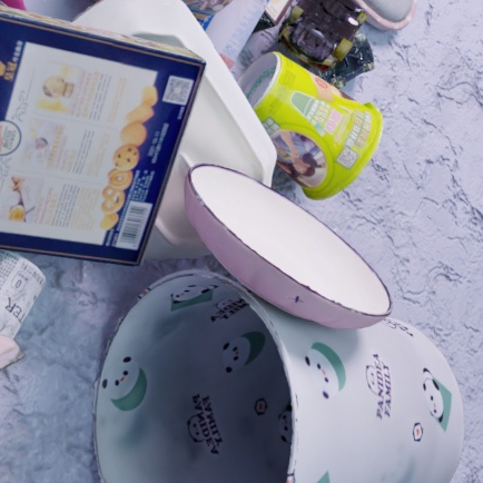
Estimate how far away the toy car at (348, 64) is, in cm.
107.6
